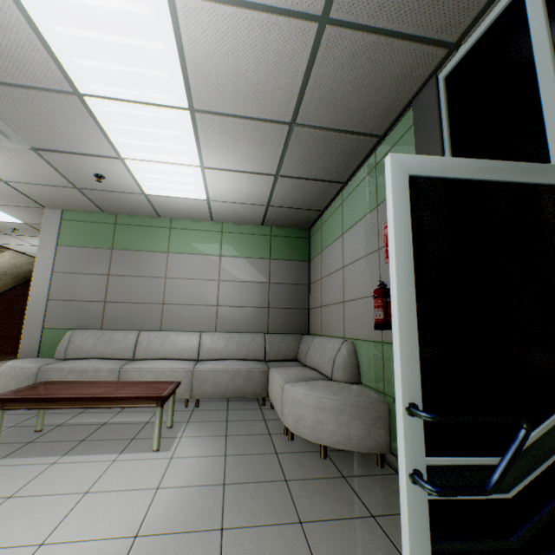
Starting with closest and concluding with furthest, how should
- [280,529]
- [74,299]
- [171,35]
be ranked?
1. [280,529]
2. [171,35]
3. [74,299]

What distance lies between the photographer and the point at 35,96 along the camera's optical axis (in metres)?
2.58

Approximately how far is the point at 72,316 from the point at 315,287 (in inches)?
174

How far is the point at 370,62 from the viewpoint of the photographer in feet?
7.09

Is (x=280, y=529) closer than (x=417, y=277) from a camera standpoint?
No

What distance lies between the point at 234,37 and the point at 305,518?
11.0 feet

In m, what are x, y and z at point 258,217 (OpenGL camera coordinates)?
(-0.36, 1.15, -5.30)

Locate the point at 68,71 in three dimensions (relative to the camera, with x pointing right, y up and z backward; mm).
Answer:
(-1737, 1715, -2311)

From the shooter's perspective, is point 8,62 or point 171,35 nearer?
point 171,35

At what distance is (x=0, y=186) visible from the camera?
14.3 ft

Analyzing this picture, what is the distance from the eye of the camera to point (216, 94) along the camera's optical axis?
8.20 ft

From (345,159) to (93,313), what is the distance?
4908 millimetres

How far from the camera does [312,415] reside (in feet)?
8.95

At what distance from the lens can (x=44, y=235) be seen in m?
5.05

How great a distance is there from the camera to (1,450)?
8.78ft

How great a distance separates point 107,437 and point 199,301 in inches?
104

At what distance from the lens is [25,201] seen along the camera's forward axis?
16.0 ft

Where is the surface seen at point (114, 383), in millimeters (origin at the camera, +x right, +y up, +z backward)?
(-1933, -1256, -3281)

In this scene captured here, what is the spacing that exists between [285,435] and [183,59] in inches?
149

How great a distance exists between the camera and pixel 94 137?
10.3ft

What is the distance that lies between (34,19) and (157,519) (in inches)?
137

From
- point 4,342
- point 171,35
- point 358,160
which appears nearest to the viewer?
point 171,35
